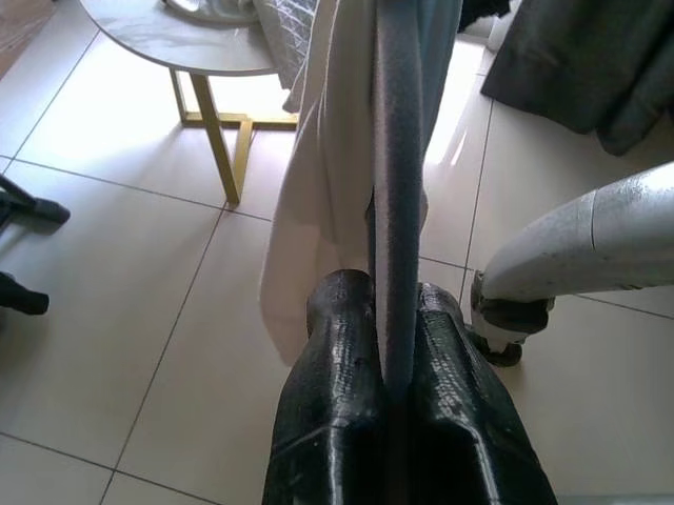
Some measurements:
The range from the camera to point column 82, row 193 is 0.98 meters.
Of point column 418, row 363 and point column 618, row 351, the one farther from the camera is point column 618, row 351.
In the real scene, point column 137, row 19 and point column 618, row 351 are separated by 1.05 meters, point to point.
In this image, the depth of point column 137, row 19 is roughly 0.56 meters.
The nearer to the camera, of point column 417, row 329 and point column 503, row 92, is point column 417, row 329.
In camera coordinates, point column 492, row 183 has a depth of 1.07 meters.
